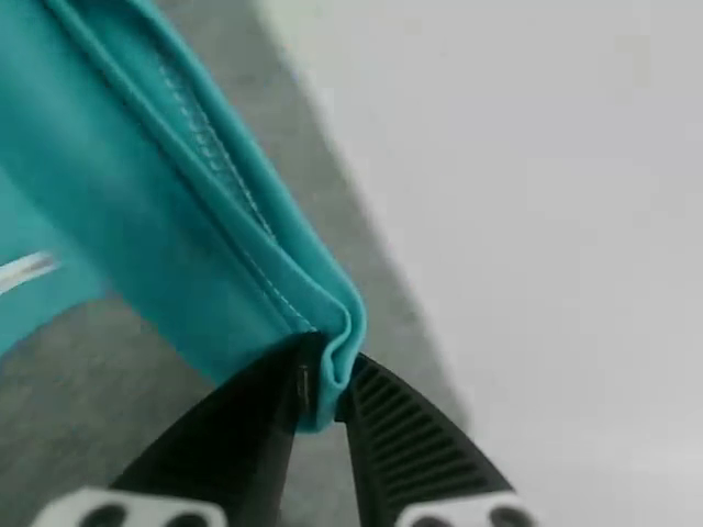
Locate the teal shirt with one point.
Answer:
[210, 210]

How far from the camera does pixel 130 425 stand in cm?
23.4

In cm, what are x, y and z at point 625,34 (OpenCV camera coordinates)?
(15.1, -13.2, 28.4)

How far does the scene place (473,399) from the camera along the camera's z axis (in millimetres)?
491

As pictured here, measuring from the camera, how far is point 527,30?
0.305 meters

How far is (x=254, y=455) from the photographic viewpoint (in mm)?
87

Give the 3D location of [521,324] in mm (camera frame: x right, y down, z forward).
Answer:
(133, 51, 415)

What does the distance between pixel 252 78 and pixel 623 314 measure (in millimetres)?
309

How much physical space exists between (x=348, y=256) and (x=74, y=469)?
23.0cm

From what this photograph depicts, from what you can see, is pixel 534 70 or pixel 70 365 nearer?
pixel 70 365

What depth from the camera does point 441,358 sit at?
1.576 feet

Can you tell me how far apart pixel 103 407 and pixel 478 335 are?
31.2 cm

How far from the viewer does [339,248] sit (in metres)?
0.379

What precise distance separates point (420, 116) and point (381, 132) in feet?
0.133

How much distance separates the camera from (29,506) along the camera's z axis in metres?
0.196

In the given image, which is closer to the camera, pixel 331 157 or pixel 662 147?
pixel 662 147

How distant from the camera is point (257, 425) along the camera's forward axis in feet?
0.312

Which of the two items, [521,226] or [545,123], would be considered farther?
[521,226]
